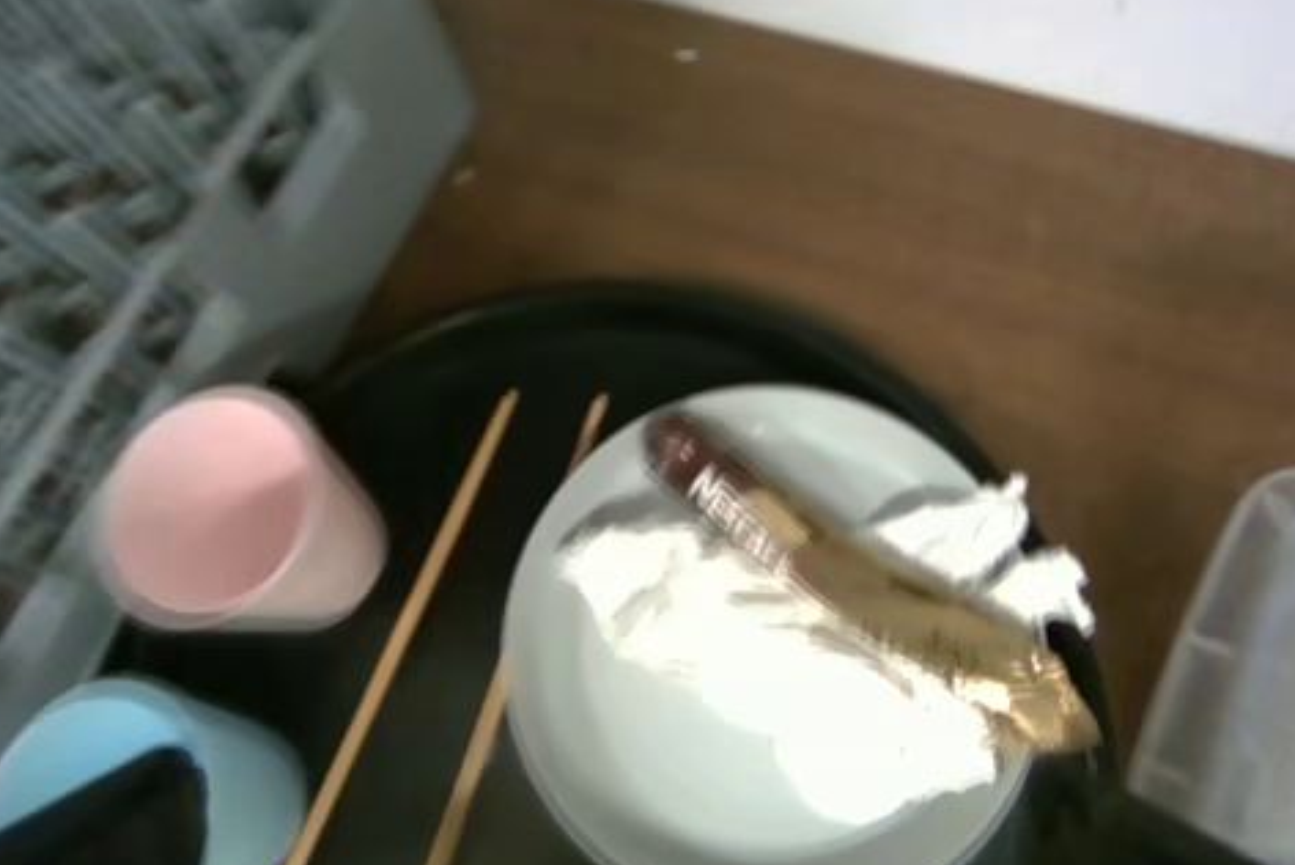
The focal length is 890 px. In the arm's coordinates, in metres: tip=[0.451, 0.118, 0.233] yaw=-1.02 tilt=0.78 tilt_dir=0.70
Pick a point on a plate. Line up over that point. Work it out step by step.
Plate: at (673, 800)
Spot straight below the gripper: (705, 794)
Gap right in the image ~ -0.012 m
Gap up in the image ~ -0.002 m
Image right, in the arm's axes = (cos(yaw), sin(yaw)) = (cos(-1.02), sin(-1.02)) = (0.523, -0.852)
Image up, in the arm's axes = (-sin(yaw), cos(yaw)) = (0.852, 0.523)
Move = gap right * image right + gap up * image up = -0.012 * (0.523, -0.852) + (-0.002) * (0.852, 0.523) = (-0.008, 0.009) m
Target = tip + move = (0.451, 0.118) + (-0.008, 0.009) = (0.443, 0.127) m
Length of the move = sqrt((-0.008)**2 + 0.009**2) = 0.012 m
Lined up before the move (within 0.02 m)? 0.012 < 0.02, so yes
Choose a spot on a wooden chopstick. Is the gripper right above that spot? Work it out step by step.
Wooden chopstick: at (484, 457)
Spot straight below the gripper: (705, 794)
Gap right in the image ~ -0.087 m
Gap up in the image ~ 0.131 m
Image right, in the arm's axes = (cos(yaw), sin(yaw)) = (cos(-1.02), sin(-1.02)) = (0.523, -0.852)
Image up, in the arm's axes = (-sin(yaw), cos(yaw)) = (0.852, 0.523)
Move = gap right * image right + gap up * image up = -0.087 * (0.523, -0.852) + 0.131 * (0.852, 0.523) = (0.066, 0.143) m
Target = tip + move = (0.451, 0.118) + (0.066, 0.143) = (0.517, 0.261) m
Length of the move = sqrt(0.066**2 + 0.143**2) = 0.157 m
Lined up (within 0.02 m)? 0.157 >= 0.02, so no
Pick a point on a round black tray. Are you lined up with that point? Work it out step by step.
Round black tray: at (643, 344)
Spot straight below the gripper: (705, 794)
Gap right in the image ~ -0.020 m
Gap up in the image ~ 0.177 m
Image right, in the arm's axes = (cos(yaw), sin(yaw)) = (cos(-1.02), sin(-1.02)) = (0.523, -0.852)
Image up, in the arm's axes = (-sin(yaw), cos(yaw)) = (0.852, 0.523)
Move = gap right * image right + gap up * image up = -0.020 * (0.523, -0.852) + 0.177 * (0.852, 0.523) = (0.140, 0.110) m
Target = tip + move = (0.451, 0.118) + (0.140, 0.110) = (0.591, 0.228) m
Length of the move = sqrt(0.140**2 + 0.110**2) = 0.178 m
Lined up (within 0.02 m)? 0.178 >= 0.02, so no
